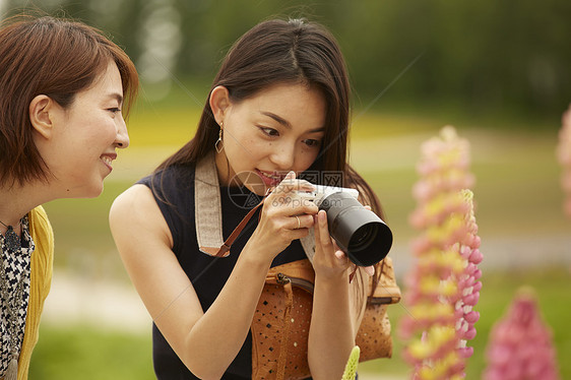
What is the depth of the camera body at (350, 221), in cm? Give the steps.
Edges: (301, 239), (393, 239)
Actual span ≈ 12.9 cm
Apparent span = 393 - 301 = 92 px
Focal length ≈ 2370 px
Distance from the camera = focal length · actual span / apparent span = 2370 · 12.9 / 92 = 332.3 cm
